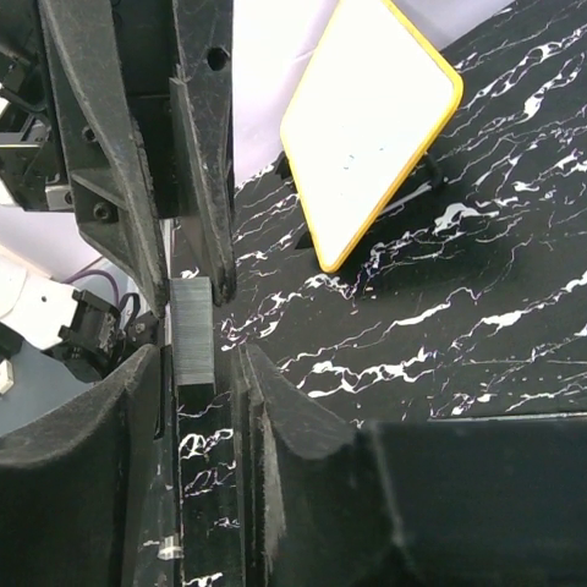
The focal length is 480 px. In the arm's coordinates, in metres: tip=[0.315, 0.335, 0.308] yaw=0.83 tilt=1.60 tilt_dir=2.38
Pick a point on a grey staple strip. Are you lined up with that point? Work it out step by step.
Grey staple strip: pixel (192, 299)
Going straight down, the gripper lands at: (196, 352)
Error right in the image ≈ 0.007 m
Error up in the image ≈ 0.010 m
Image right, in the arm's axes = (cos(yaw), sin(yaw)) = (cos(0.83), sin(0.83)) = (0.675, 0.738)
Image up, in the arm's axes = (-sin(yaw), cos(yaw)) = (-0.738, 0.675)
Move = error right × image right + error up × image up = 0.007 × (0.675, 0.738) + 0.010 × (-0.738, 0.675) = (-0.003, 0.012) m
New position = tip + move = (0.315, 0.335) + (-0.003, 0.012) = (0.312, 0.347) m
Length of the move = √((-0.003)² + 0.012²) = 0.012 m
Lined up (within 0.02 m)? 0.012 < 0.02, so yes
